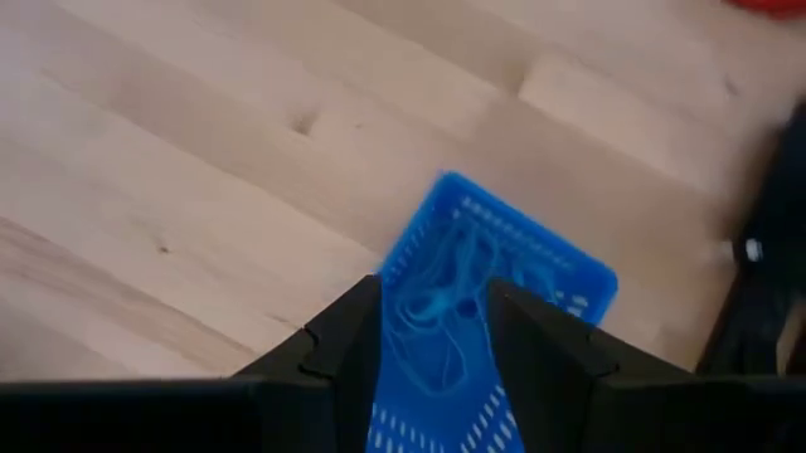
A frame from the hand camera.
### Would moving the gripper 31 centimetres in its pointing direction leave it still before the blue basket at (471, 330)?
No.

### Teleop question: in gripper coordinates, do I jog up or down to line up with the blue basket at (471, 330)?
Down.

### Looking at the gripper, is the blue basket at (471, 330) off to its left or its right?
Right.

